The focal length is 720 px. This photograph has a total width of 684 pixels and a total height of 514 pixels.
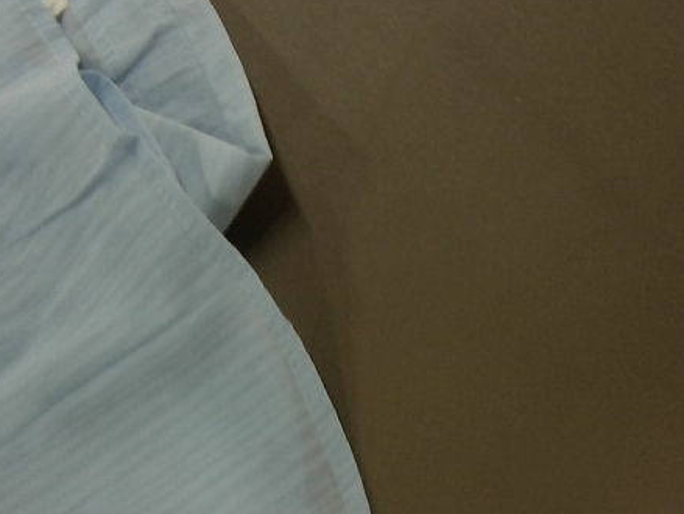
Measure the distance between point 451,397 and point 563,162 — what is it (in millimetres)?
77

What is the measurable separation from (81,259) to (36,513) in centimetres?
8.4

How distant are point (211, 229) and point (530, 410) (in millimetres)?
111

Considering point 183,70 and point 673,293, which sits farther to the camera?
point 183,70

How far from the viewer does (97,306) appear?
237 millimetres

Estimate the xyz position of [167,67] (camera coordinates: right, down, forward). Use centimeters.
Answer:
(-5.9, -6.4, 23.9)

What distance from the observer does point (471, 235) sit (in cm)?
21.8

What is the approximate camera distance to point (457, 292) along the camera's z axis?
8.58 inches

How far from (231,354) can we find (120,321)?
3.9 cm

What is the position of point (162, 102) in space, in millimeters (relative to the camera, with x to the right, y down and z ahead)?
(-60, -52, 239)

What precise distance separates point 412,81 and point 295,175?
47 millimetres

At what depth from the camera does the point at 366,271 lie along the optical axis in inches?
8.80

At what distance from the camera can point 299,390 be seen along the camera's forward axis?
224 mm

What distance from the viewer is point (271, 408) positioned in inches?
8.87

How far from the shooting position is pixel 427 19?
226 millimetres

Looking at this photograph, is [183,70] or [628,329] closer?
[628,329]

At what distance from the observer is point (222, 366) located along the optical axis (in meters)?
0.229

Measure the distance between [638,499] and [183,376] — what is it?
13.8 centimetres

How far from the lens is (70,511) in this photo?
23.2 cm

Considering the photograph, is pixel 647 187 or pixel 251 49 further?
pixel 251 49

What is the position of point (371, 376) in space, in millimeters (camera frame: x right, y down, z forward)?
(9, 36, 221)
